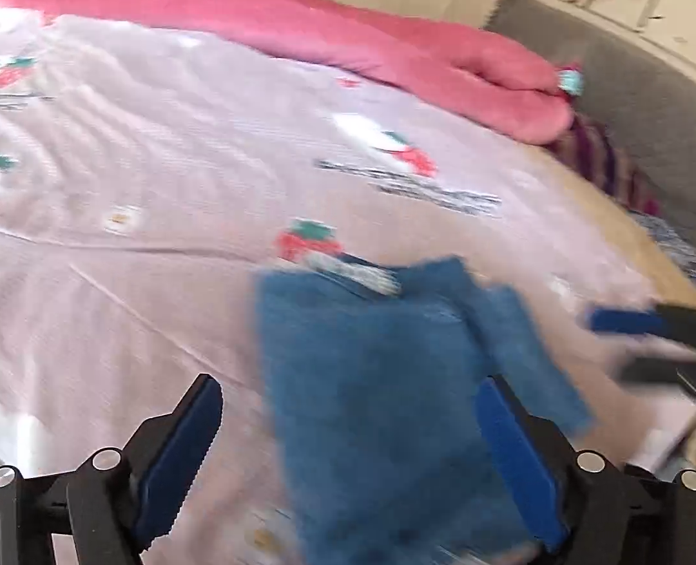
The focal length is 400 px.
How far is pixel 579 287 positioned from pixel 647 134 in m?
1.272

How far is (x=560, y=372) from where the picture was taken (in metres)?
0.191

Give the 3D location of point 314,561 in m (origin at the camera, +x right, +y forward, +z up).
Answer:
(-0.014, 0.140, -0.120)

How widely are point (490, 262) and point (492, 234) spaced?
2.65 inches

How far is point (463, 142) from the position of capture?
642 millimetres

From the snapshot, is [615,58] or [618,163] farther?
[615,58]

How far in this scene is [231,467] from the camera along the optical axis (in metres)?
0.169

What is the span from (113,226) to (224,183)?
111 millimetres

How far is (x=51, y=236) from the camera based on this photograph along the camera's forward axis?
216mm

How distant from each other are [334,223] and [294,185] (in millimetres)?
59

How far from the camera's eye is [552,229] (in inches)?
20.77

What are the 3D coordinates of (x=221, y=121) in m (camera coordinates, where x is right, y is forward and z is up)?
(-0.142, 0.405, 0.181)

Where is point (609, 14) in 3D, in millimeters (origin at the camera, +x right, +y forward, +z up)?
(1351, 1350, 1377)

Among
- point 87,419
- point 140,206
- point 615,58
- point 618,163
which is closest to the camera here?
point 87,419

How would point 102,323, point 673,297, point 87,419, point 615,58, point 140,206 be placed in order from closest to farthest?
point 87,419, point 102,323, point 140,206, point 673,297, point 615,58

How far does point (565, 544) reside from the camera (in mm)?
52

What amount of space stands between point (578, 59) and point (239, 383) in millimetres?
1968

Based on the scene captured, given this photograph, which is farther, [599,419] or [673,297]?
[673,297]

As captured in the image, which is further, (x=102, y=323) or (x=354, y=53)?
(x=354, y=53)

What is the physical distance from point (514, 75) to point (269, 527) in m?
1.292

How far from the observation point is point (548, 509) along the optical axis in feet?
0.206

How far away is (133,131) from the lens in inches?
13.07

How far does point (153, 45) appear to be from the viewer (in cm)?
49.5
